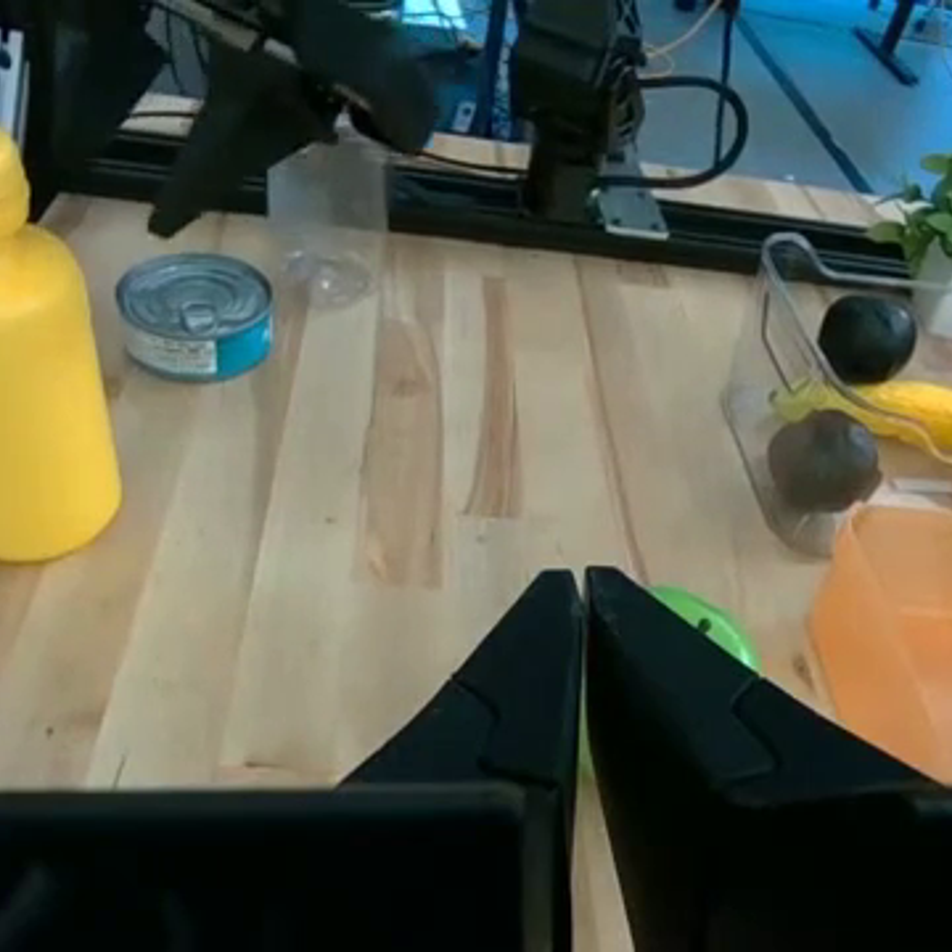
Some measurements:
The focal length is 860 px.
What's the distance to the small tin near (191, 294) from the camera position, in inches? About 19.2 inches
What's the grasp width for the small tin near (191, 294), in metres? About 0.077 metres
